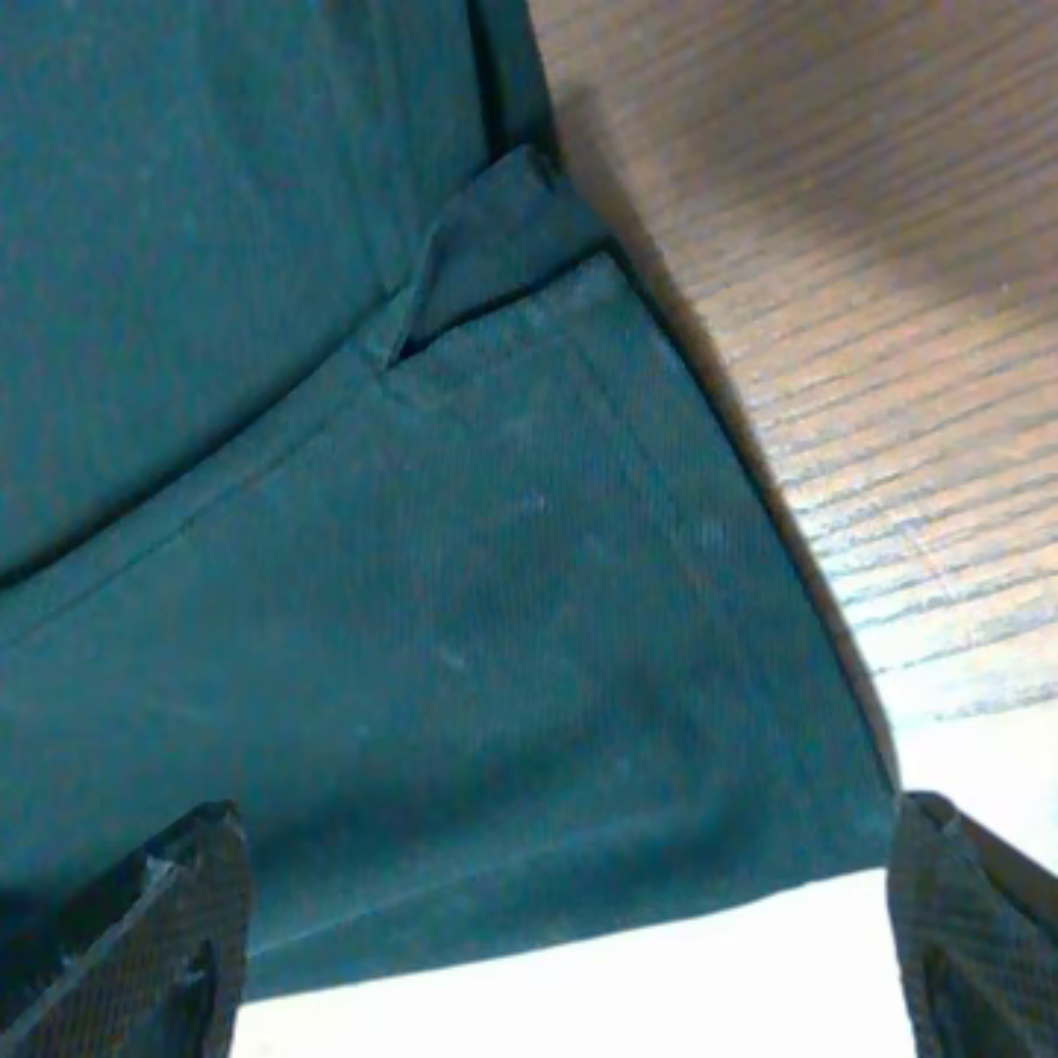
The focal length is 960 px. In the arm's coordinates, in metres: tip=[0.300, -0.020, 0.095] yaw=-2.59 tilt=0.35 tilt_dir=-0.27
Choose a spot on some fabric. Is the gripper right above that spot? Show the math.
Fabric: at (195, 486)
Going straight down, the gripper lands at: (690, 608)
Gap right in the picture ≈ -0.113 m
Gap up in the picture ≈ 0.021 m
Picture right, in the arm's axes = (cos(yaw), sin(yaw)) = (cos(-2.59), sin(-2.59)) = (-0.852, -0.524)
Picture up, in the arm's axes = (-sin(yaw), cos(yaw)) = (0.524, -0.852)
Move = gap right * picture right + gap up * picture up = -0.113 * (-0.852, -0.524) + 0.021 * (0.524, -0.852) = (0.107, 0.041) m
Goal = tip + move = (0.300, -0.020) + (0.107, 0.041) = (0.407, 0.021) m
Distance to move = sqrt(0.107^2 + 0.041^2) = 0.115 m
Lined up (within 0.02 m)? 0.115 >= 0.02, so no
